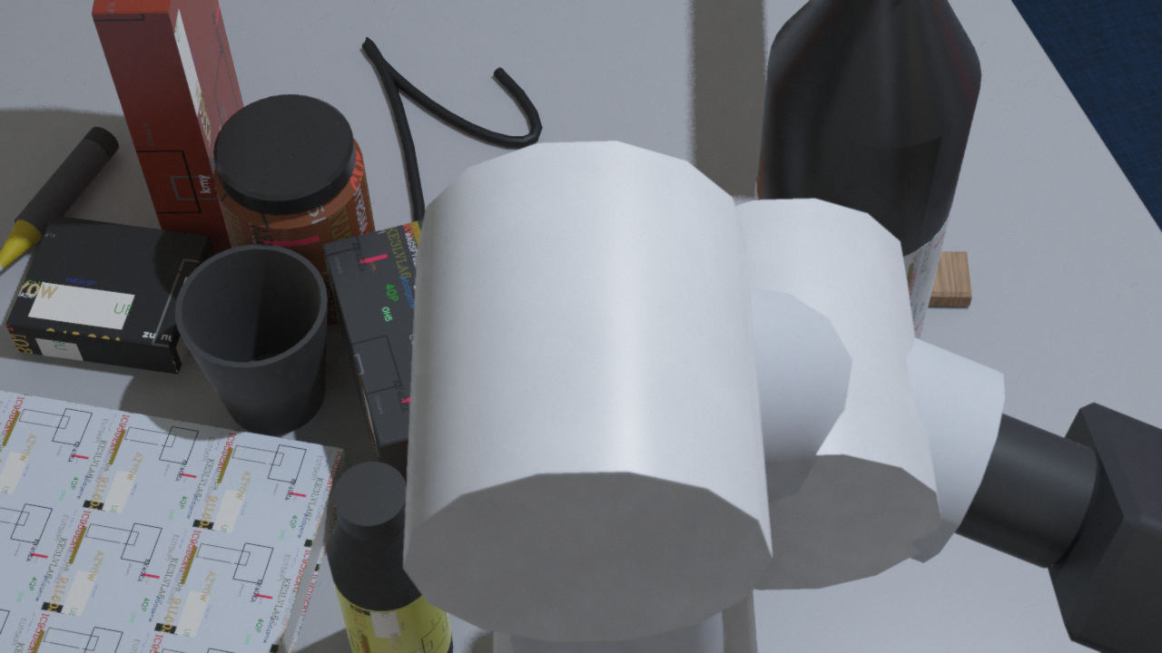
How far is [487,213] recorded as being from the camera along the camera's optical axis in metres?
0.53

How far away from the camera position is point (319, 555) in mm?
902

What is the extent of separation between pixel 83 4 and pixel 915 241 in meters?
0.57

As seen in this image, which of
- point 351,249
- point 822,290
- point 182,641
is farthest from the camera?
point 351,249

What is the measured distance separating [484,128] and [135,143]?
20.6 centimetres

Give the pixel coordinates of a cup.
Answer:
[259, 325]

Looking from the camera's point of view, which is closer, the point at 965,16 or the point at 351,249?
the point at 351,249

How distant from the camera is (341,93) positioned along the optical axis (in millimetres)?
1075

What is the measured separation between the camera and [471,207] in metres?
0.54

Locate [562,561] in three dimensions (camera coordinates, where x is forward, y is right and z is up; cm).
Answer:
(51.3, -0.5, -6.5)

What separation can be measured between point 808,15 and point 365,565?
289mm

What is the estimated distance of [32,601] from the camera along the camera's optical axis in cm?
86.3

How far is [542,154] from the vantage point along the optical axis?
53.4 cm

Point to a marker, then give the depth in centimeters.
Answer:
[59, 192], 101.4 centimeters

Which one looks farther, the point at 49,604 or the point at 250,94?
the point at 250,94

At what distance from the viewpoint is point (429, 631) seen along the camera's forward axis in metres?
0.82

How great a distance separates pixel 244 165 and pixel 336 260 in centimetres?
6.4

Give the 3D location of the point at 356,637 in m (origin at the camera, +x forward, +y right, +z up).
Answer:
(0.822, -0.100, -0.138)

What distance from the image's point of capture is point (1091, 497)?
678mm
